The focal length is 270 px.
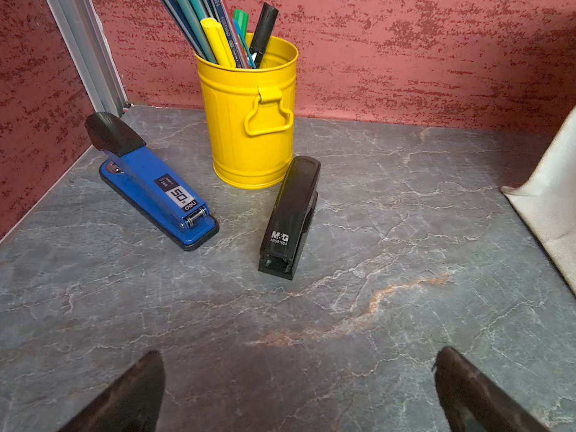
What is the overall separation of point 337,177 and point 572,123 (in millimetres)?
216

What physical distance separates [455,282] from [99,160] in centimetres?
37.9

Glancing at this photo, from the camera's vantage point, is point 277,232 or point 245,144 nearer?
point 277,232

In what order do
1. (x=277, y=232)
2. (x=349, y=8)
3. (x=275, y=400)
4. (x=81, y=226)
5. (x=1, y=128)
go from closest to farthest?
(x=275, y=400) < (x=277, y=232) < (x=81, y=226) < (x=1, y=128) < (x=349, y=8)

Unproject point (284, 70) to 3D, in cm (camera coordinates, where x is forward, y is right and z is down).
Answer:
(22.2, -0.2, -11.2)

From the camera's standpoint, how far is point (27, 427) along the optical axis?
16.0 centimetres

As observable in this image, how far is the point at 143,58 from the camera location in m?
0.395

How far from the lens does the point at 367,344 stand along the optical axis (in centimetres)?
19.3

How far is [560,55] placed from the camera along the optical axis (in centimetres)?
34.7

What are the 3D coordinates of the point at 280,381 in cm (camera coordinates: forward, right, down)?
(17.7, -0.4, 9.8)

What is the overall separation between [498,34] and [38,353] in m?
0.551

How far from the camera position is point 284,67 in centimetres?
22.0

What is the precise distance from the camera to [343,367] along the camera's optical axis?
18.3cm

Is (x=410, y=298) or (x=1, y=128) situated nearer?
(x=410, y=298)

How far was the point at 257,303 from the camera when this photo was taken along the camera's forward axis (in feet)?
0.691

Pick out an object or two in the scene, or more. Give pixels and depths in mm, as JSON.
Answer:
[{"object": "blue stapler", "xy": [157, 184], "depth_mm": 230}, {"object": "walls", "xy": [419, 27], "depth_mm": 340}, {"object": "bench", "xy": [377, 218], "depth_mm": 273}, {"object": "cup", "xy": [234, 133], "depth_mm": 249}, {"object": "black stapler", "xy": [288, 218], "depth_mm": 216}]

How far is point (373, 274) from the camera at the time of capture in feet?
0.755

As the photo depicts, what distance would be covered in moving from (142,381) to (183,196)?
16.1cm
